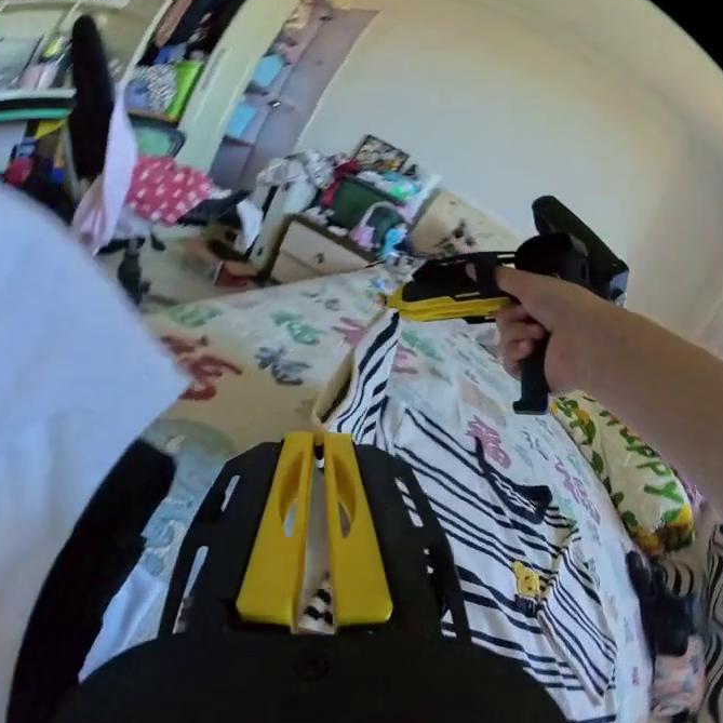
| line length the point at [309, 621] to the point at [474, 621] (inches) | 8.0 |
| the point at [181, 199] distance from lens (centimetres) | 66.7 |
